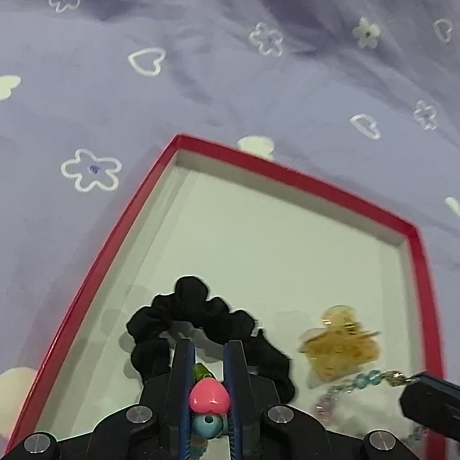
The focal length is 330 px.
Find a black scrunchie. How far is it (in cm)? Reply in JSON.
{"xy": [191, 304], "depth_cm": 15.8}
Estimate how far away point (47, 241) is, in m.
0.179
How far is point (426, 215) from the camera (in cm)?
28.4
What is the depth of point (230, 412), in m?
0.085
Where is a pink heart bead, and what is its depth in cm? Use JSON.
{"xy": [209, 397], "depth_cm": 8.7}
